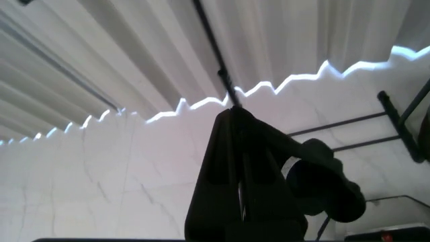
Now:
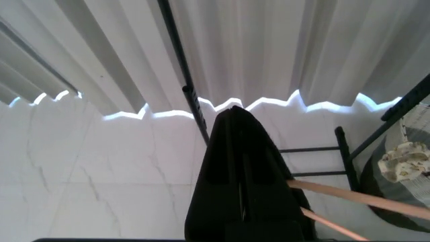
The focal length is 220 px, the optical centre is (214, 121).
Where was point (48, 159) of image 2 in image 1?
[103, 173]
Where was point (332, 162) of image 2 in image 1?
[382, 128]
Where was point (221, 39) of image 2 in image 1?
[240, 27]
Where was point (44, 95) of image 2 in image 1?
[90, 117]
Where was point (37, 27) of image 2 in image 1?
[78, 55]
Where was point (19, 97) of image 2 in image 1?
[71, 123]
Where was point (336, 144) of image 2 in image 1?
[382, 110]
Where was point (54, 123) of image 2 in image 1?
[102, 140]
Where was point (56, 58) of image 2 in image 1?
[96, 80]
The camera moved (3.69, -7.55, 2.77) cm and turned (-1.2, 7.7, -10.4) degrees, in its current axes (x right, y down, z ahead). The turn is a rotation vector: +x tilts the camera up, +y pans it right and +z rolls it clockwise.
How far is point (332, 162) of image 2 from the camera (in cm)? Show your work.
In image 1: (382, 128)
Lens distortion: small
Without the rotation = (382, 128) rotated by (1.2, -7.7, 10.4) degrees = (336, 148)
Parallax in y = 148 - 162 = -14 px
Pixels from centre = 148 - 121 = 27 px
Depth = (focal length * move down - pixels from centre * move ahead) / parallax = (220 * (-7.55) - 27 * 2.77) / (-14) = (-1661 - 74.79) / (-14) = -1735.79 / (-14) = 124.0 cm
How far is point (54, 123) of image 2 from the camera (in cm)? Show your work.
In image 1: (102, 140)
Lens distortion: small
Without the rotation = (102, 140) rotated by (1.2, -7.7, 10.4) degrees = (61, 112)
Parallax in y = 112 - 123 = -11 px
Pixels from centre = 112 - 121 = -9 px
Depth = (focal length * move down - pixels from centre * move ahead) / parallax = (220 * (-7.55) - (-9) * 2.77) / (-11) = (-1661 - (-24.93)) / (-11) = -1636.07 / (-11) = 148.7 cm
